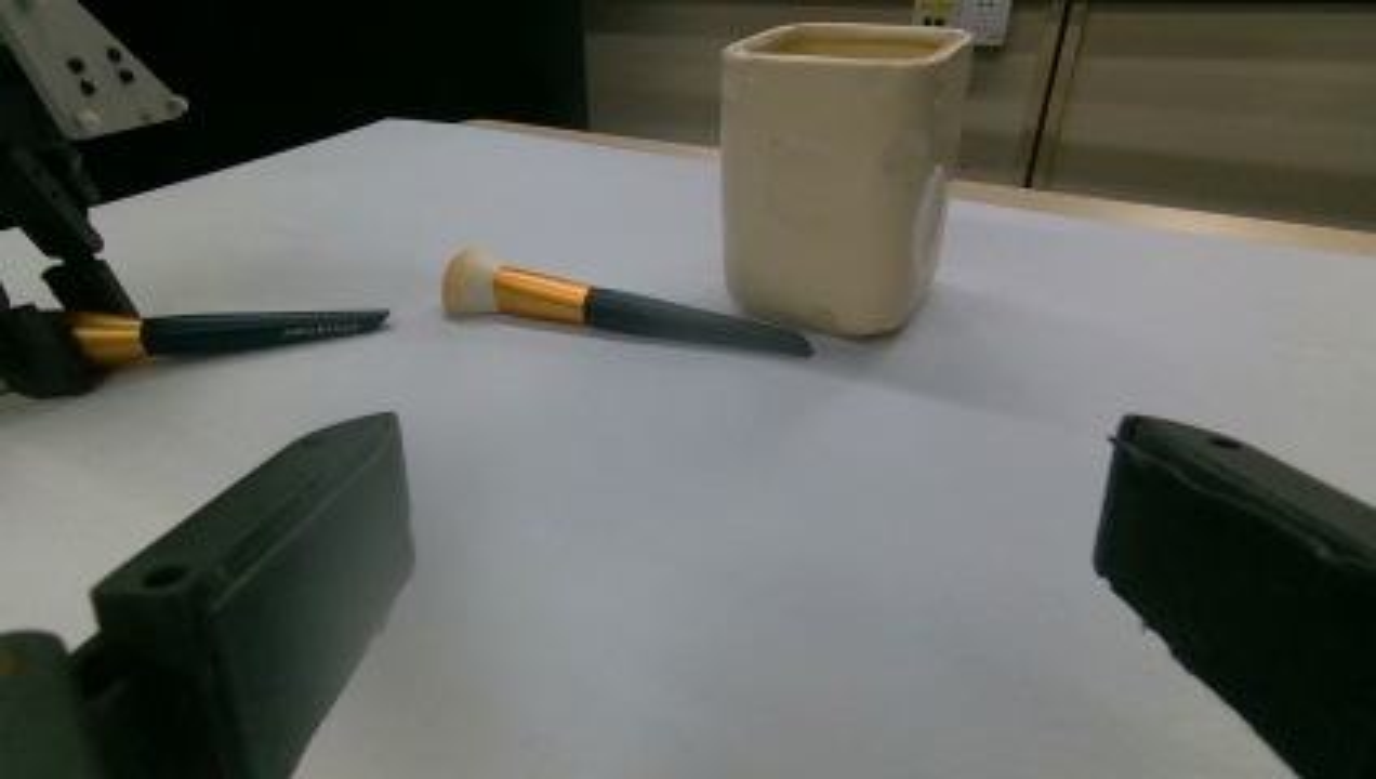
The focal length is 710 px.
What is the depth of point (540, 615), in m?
0.187
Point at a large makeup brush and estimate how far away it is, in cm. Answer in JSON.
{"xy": [488, 287], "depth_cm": 31.7}
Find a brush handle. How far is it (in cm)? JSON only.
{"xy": [618, 313], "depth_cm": 30.1}
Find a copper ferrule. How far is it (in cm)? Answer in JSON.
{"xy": [537, 296], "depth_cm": 31.2}
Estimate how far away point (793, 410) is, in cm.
25.7
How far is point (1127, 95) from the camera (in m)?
1.249
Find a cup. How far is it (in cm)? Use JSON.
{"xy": [842, 92], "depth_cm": 23.8}
